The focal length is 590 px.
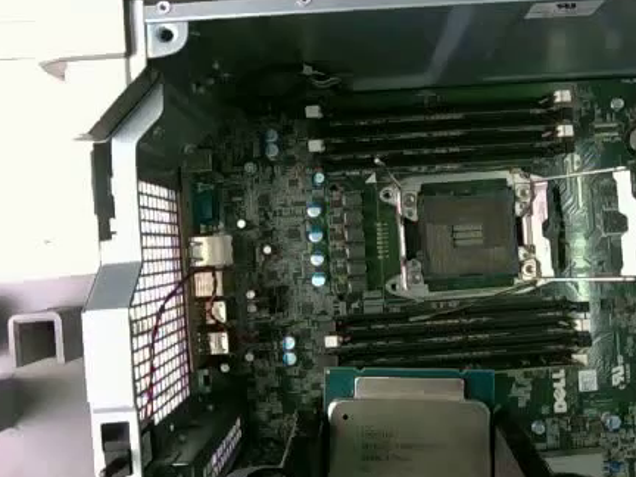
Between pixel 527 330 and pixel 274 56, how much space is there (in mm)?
214

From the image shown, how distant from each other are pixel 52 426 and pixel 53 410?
0.033 ft

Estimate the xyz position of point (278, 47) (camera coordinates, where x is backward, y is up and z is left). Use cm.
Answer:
(-26.6, 8.6, 1.7)

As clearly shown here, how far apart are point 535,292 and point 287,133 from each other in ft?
0.59

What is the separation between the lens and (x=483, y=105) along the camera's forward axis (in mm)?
346

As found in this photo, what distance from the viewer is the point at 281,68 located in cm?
30.1

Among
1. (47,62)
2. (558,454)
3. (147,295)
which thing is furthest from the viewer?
(558,454)

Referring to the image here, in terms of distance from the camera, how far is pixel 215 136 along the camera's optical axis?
0.36 m

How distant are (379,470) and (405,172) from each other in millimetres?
231

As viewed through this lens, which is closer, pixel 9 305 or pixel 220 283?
pixel 220 283

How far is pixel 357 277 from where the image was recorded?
0.35 metres

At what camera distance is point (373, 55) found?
292 millimetres

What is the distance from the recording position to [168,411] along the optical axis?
0.29 metres

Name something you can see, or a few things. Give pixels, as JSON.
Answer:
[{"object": "cpu cover", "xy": [610, 218]}]

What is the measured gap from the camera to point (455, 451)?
0.14 m

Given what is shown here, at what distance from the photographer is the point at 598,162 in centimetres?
34.4

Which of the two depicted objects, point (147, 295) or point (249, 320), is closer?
point (147, 295)

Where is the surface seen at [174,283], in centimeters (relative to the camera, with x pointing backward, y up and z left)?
(-31.1, -2.3, 7.4)
